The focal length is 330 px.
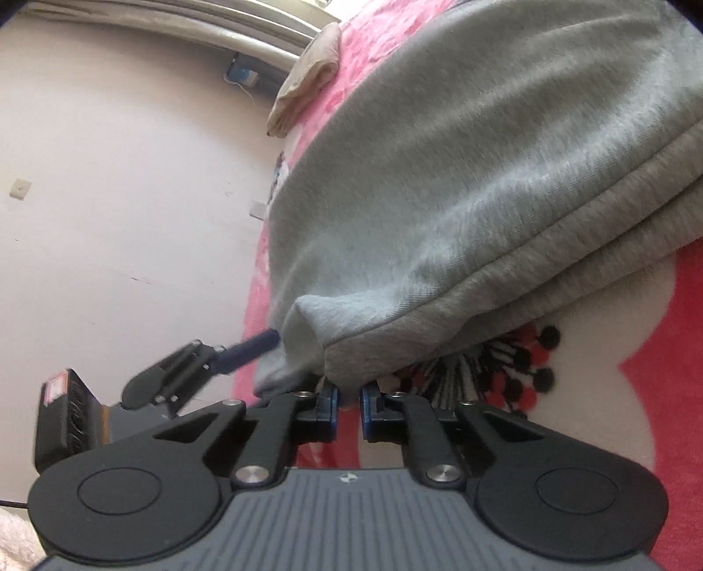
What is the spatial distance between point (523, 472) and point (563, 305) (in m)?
0.089

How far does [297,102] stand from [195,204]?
82.0cm

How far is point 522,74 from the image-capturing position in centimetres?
12.1

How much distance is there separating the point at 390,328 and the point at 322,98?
0.508m

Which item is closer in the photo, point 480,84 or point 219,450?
point 219,450

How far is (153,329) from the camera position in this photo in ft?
3.243

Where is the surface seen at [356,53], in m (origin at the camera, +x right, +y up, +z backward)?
(0.007, 0.417, -0.433)

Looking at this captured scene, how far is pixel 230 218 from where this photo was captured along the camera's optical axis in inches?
49.28

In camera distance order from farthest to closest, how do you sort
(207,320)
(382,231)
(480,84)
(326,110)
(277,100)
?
1. (207,320)
2. (277,100)
3. (326,110)
4. (382,231)
5. (480,84)

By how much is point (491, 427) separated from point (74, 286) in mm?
1246

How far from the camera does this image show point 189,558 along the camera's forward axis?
0.106 ft

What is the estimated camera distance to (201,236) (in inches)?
45.81

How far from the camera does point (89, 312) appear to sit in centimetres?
85.1

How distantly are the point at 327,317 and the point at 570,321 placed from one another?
10.2 centimetres

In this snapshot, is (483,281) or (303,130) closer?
(483,281)

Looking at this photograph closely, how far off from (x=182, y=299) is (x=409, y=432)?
3.868 feet

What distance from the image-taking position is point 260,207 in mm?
1341

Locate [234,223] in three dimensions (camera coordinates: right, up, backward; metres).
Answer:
(-0.482, 0.323, -1.259)

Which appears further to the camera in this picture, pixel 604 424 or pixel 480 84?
pixel 480 84

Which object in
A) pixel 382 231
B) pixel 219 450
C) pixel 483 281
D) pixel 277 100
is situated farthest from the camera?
pixel 277 100

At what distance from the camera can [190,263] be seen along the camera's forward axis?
3.667 feet

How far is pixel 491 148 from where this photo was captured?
0.144m

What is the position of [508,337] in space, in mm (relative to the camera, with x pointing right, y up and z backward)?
(71, -16, -135)
